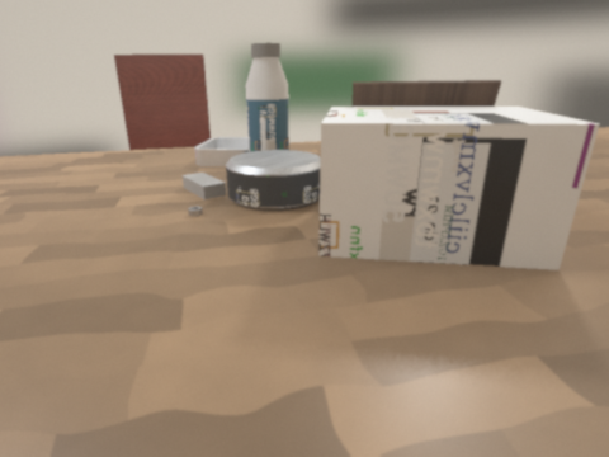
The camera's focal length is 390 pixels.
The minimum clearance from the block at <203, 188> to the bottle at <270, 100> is 2.5 inches.
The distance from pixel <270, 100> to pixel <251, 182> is 5.2 inches.
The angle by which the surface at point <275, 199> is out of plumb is 0°.
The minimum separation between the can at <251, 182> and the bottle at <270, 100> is 1.6 inches.
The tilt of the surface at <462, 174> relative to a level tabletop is 90°.
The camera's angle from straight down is 68°.
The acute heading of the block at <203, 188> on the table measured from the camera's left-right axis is 52°.
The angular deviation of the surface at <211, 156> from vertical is 2°.
